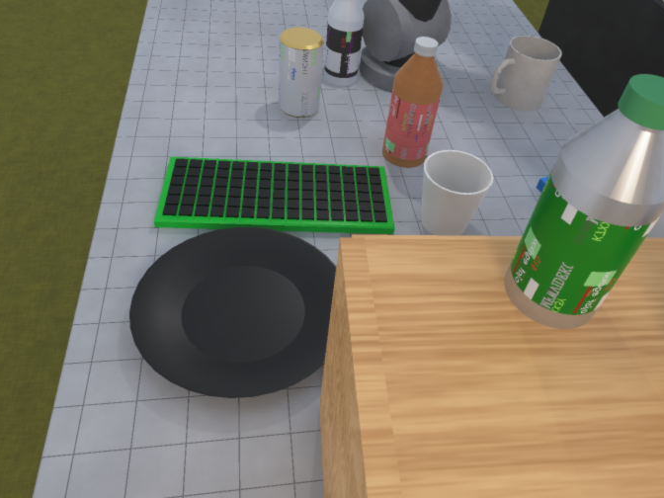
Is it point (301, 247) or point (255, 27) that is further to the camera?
point (255, 27)

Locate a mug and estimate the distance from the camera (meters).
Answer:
(526, 73), 0.942 meters

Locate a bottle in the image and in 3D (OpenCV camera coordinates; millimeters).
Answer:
(598, 206), at (138, -22, 286)

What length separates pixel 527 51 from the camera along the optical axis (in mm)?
1001

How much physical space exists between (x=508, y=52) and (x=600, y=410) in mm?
786

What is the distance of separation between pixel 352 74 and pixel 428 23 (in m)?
0.15

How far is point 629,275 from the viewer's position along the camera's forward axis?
0.39 m

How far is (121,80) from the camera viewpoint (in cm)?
265.7

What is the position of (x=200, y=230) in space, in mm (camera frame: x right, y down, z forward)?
(-165, -23, 723)

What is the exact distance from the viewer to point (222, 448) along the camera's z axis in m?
0.53

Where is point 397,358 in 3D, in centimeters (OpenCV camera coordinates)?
(3.9, 6.4, 33.1)

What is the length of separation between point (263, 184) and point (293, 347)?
257 millimetres

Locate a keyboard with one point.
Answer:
[275, 196]

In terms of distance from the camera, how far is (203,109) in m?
0.91

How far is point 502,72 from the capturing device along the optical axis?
3.224 ft

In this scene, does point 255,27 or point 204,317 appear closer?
point 204,317

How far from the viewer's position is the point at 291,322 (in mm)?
630

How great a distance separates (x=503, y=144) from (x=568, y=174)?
0.65 meters

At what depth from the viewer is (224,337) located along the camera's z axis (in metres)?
0.61
